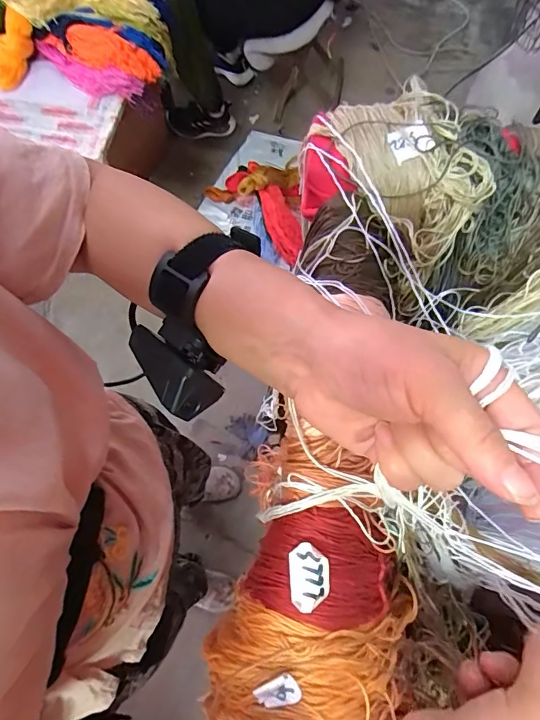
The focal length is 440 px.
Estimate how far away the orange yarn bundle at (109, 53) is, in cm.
95.0
